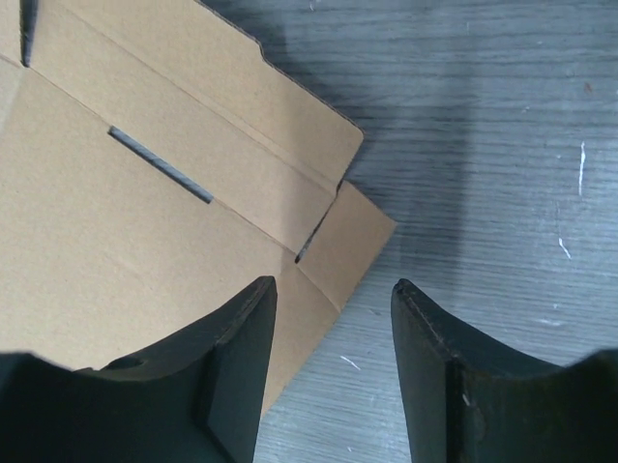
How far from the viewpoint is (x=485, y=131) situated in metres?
0.128

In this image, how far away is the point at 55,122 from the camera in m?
0.176

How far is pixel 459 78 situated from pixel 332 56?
4.1 centimetres

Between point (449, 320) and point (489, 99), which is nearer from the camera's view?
point (449, 320)

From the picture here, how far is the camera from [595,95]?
0.115 meters

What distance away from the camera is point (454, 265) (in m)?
0.148

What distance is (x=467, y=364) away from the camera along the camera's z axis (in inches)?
2.75

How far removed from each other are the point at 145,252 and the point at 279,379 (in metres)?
0.081

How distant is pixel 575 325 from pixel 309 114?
0.120 meters

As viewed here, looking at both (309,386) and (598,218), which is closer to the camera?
(598,218)

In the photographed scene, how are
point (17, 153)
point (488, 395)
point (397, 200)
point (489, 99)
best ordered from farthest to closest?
point (17, 153), point (397, 200), point (489, 99), point (488, 395)

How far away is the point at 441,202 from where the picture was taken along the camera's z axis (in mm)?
141

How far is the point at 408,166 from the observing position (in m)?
0.140

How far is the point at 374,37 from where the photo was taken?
12.9cm

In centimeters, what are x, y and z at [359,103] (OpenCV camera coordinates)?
(1.7, -4.2, 13.8)

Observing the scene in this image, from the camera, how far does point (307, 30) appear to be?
0.442 ft

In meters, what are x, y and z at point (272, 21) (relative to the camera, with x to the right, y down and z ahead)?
(-0.012, -0.068, 0.137)

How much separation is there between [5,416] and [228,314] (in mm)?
73

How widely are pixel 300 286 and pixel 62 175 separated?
11.0 cm

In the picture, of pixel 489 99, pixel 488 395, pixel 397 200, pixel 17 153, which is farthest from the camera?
pixel 17 153

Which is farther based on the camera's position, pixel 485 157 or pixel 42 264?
pixel 42 264

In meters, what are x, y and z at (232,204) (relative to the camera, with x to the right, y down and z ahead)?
(-0.029, -0.011, 0.166)

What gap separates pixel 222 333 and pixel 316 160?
0.251 feet
